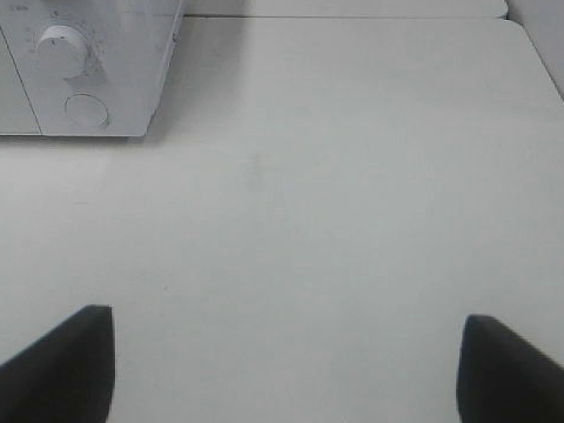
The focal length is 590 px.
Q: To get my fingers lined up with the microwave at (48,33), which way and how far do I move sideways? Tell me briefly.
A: Something like 7 inches left.
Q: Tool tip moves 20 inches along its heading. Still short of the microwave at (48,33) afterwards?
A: no
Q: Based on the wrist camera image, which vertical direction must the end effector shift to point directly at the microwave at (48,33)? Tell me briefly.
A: In the picture, up.
